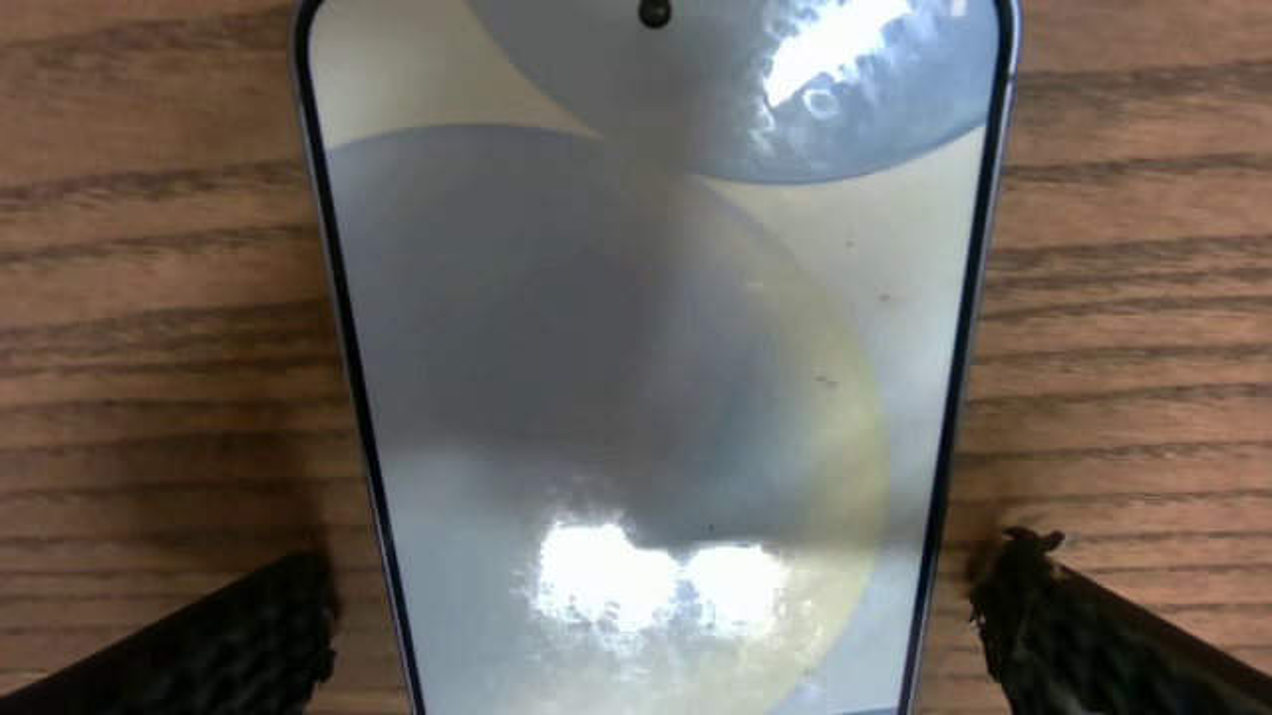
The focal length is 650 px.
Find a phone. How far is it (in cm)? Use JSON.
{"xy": [656, 191], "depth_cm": 7.3}
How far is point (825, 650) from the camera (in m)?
0.096
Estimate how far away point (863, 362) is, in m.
0.081
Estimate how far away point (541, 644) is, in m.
0.095
